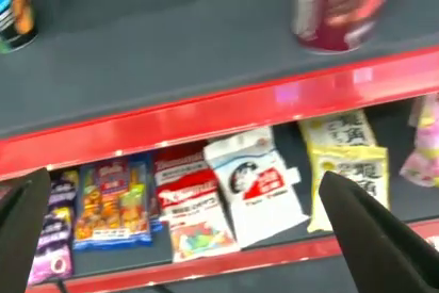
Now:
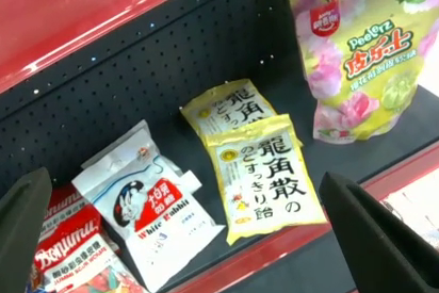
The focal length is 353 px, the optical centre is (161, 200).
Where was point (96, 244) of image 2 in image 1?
[211, 199]
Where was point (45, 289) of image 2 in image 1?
[160, 219]
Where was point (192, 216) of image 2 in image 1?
[287, 202]
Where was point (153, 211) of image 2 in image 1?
[260, 189]
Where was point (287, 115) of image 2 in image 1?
[385, 149]
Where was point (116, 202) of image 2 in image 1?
[232, 174]
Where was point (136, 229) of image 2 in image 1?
[244, 198]
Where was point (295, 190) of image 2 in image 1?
hidden
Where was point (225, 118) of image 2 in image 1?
[332, 135]
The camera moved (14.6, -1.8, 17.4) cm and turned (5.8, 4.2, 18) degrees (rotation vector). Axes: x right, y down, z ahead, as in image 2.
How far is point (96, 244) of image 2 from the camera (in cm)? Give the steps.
In image 1: (211, 199)
Lens distortion: small
Without the rotation = (211, 199) rotated by (-5.8, -4.2, -18) degrees = (188, 223)
Disparity in x = 188 − 96 = 92 px
Pixels from centre = 188 − 161 = 27 px
Depth = (focal length × move right − pixels from centre × move ahead) / disparity = (353 × 14.6 − 27 × 17.4) / 92 = (5153.8 − 469.8) / 92 = 4684 / 92 = 50.9 cm
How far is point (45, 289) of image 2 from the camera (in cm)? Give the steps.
In image 1: (160, 219)
Lens distortion: small
Without the rotation = (160, 219) rotated by (-5.8, -4.2, -18) degrees = (146, 258)
Disparity in x = 146 − 45 = 101 px
Pixels from centre = 146 − 161 = -15 px
Depth = (focal length × move right − pixels from centre × move ahead) / disparity = (353 × 14.6 − (-15) × 17.4) / 101 = (5153.8 − (-261)) / 101 = 5414.8 / 101 = 53.6 cm
